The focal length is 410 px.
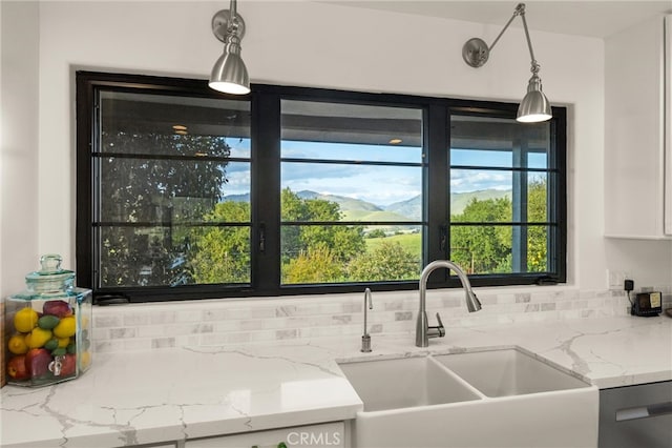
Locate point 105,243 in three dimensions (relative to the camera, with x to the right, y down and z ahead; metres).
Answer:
(-0.99, 0.08, 1.77)

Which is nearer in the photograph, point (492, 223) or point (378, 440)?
point (378, 440)

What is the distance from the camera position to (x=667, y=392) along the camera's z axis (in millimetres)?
1501

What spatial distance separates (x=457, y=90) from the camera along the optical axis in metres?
2.07

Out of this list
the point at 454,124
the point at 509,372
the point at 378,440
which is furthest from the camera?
the point at 454,124

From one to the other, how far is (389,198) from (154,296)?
119 centimetres

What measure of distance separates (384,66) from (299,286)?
1.13 meters

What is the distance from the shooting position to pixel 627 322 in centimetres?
215

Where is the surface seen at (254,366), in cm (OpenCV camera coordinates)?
(-30, 52, 153)

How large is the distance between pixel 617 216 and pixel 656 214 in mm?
207

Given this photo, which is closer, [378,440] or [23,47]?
[378,440]

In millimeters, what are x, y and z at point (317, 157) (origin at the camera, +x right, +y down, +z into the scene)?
(-89, -324, 2016)

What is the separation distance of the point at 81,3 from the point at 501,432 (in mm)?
2225

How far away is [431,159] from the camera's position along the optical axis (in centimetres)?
211

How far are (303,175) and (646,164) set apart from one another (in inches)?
66.3

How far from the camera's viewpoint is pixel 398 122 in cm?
212

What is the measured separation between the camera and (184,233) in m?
1.85

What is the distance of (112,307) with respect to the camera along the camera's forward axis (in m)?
1.71

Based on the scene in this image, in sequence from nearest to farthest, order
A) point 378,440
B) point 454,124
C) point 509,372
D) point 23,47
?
point 378,440 < point 23,47 < point 509,372 < point 454,124

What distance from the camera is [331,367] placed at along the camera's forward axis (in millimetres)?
1508

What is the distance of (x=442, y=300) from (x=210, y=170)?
126 centimetres

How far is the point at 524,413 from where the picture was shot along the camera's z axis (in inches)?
52.6
